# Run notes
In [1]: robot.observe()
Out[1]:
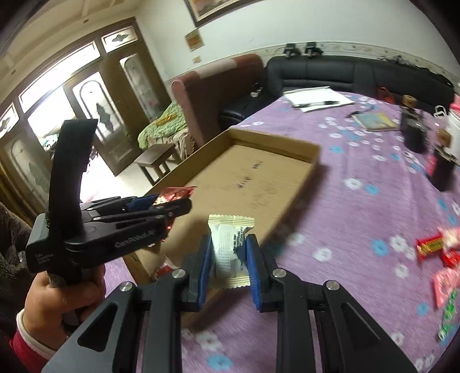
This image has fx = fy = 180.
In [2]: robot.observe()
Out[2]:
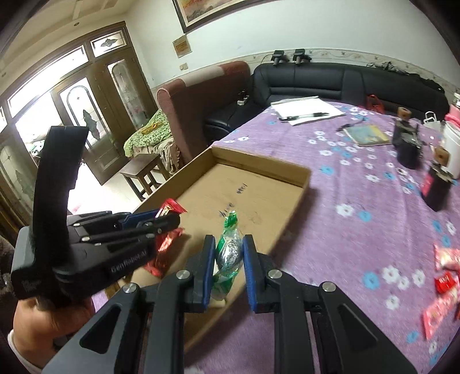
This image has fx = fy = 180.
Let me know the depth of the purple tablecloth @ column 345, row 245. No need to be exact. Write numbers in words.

one hundred seventy-one millimetres

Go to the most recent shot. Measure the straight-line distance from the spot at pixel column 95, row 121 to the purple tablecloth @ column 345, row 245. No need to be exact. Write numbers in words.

three thousand two hundred twenty-three millimetres

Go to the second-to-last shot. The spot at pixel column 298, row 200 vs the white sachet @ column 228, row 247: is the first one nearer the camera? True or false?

false

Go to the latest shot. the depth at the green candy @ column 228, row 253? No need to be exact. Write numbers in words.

one hundred seven millimetres

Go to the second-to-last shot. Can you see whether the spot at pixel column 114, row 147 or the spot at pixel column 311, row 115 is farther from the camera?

the spot at pixel column 114, row 147

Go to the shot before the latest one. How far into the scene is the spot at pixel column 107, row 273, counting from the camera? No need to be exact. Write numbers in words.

two hundred sixteen millimetres

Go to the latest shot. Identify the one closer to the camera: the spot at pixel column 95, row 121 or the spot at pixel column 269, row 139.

the spot at pixel column 269, row 139

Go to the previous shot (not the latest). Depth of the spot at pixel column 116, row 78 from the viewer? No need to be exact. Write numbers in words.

two thousand thirteen millimetres

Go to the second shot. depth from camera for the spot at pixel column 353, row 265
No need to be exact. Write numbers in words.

one hundred fifty millimetres

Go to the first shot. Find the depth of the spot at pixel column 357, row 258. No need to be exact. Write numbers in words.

one hundred forty-three millimetres

